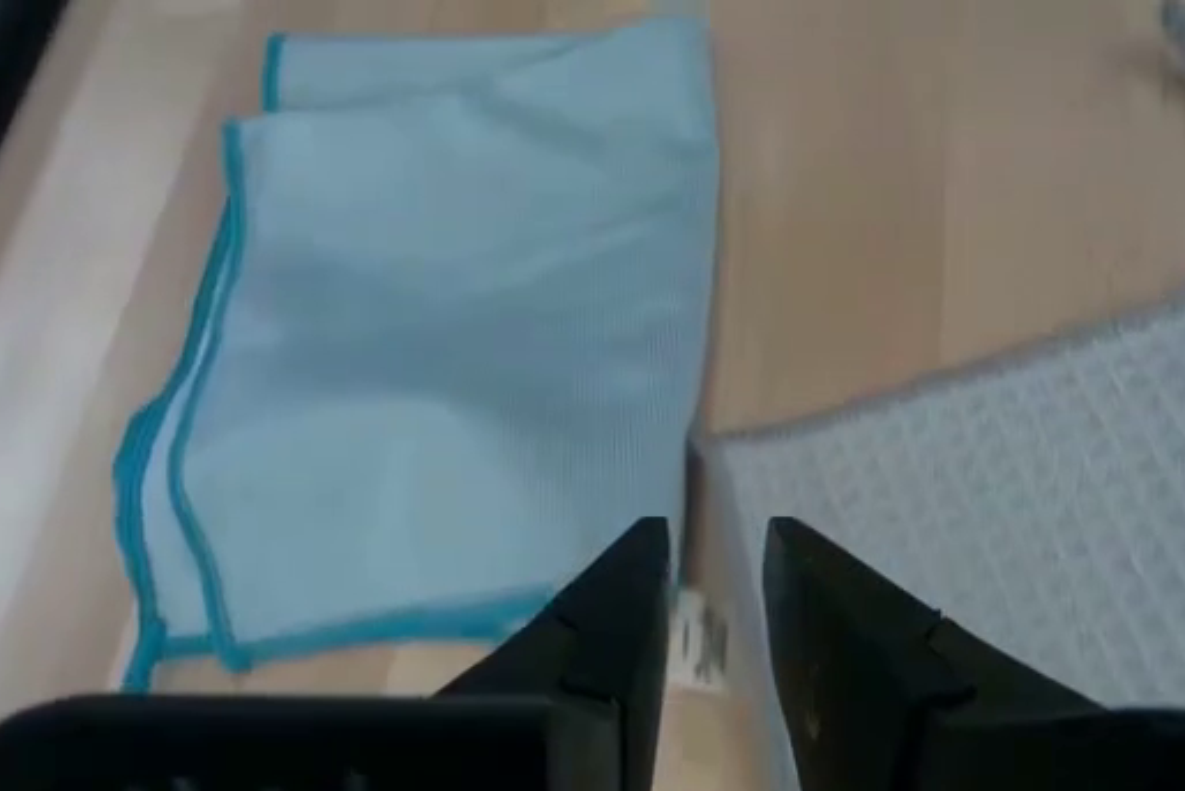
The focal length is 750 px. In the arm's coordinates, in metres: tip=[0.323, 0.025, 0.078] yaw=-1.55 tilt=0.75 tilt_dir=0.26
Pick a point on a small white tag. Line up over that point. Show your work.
Small white tag: pixel (702, 646)
Spot straight below the gripper: (766, 617)
Offset right in the image ≈ -0.016 m
Offset up in the image ≈ -0.007 m
Image right, in the arm's axes = (cos(yaw), sin(yaw)) = (cos(-1.55), sin(-1.55)) = (0.021, -1.000)
Image up, in the arm's axes = (-sin(yaw), cos(yaw)) = (1.000, 0.021)
Move = offset right × image right + offset up × image up = -0.016 × (0.021, -1.000) + (-0.007) × (1.000, 0.021) = (-0.007, 0.016) m
Goal = tip + move = (0.323, 0.025) + (-0.007, 0.016) = (0.316, 0.041) m
Distance to move = √((-0.007)² + 0.016²) = 0.017 m
Lined up before moving (within 0.02 m)? 0.017 < 0.02, so yes
